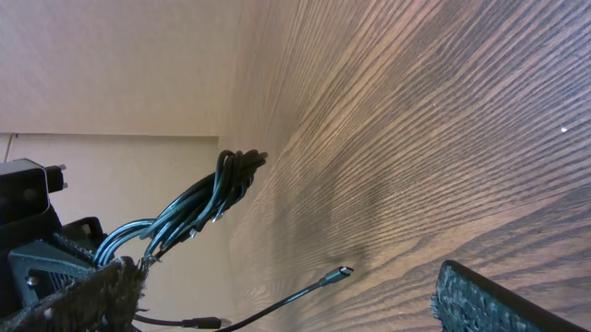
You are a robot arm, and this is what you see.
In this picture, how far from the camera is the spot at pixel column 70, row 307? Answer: About 6.4 centimeters.
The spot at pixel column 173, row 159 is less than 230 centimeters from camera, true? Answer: Yep
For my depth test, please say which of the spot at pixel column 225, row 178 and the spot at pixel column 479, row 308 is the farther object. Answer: That's the spot at pixel column 225, row 178.
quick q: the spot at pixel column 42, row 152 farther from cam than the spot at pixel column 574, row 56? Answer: Yep
